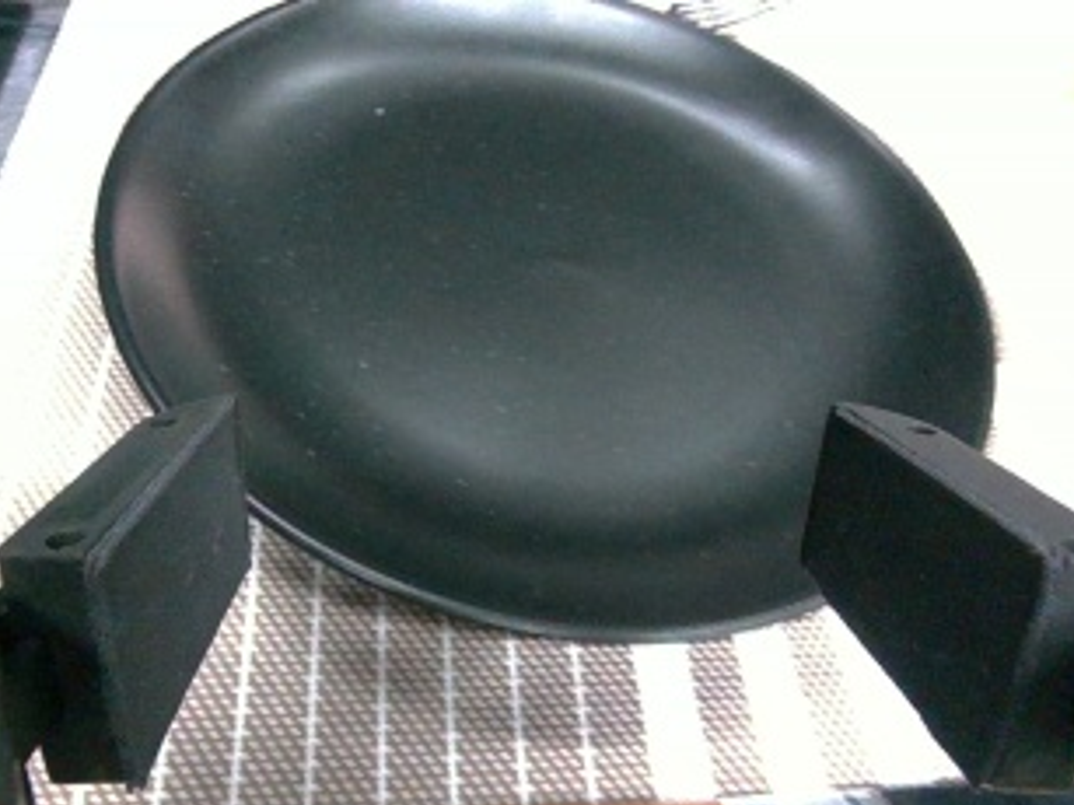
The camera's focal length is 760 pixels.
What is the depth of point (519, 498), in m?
0.163
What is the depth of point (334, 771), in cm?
13.4
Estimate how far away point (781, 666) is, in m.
0.155
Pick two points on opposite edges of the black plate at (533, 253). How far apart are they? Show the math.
Actual span: about 19.9 cm
Opposite edges: (110, 320), (988, 320)
Span in the image = 988 - 110 = 878 px
